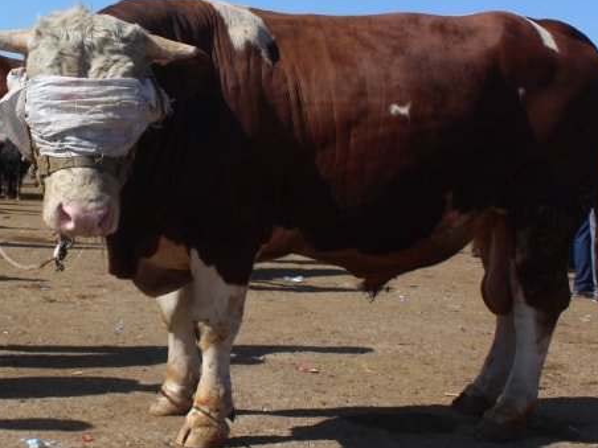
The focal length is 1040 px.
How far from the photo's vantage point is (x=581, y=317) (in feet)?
32.8

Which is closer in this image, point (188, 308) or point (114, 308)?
point (188, 308)

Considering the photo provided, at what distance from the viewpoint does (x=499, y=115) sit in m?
5.57

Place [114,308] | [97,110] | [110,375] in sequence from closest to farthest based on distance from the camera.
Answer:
[97,110]
[110,375]
[114,308]

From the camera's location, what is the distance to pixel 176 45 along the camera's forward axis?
4.67m

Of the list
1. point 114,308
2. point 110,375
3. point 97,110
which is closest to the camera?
point 97,110

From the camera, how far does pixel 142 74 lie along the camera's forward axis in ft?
15.0

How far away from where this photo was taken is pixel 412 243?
5.62m

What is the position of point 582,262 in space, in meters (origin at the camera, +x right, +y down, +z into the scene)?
(3.23, 0.44, 11.80)

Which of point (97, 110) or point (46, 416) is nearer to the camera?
point (97, 110)

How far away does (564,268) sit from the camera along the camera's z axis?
5.74 meters

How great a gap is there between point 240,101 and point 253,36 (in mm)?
403

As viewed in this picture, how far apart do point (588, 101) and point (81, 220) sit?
299 centimetres

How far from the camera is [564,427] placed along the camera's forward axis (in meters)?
5.76

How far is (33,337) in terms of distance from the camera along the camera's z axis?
24.9 ft

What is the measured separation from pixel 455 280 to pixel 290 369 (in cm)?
610

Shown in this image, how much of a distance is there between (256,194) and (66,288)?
5724 millimetres

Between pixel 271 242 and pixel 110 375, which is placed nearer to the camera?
pixel 271 242

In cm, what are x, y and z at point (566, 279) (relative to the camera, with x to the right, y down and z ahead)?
(151, 31, 584)

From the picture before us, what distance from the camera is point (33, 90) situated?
14.4ft

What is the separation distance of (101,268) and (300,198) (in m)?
7.31

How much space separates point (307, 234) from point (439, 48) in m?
1.25

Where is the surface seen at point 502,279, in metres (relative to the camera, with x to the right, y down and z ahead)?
(1.17, 0.32, 5.98)
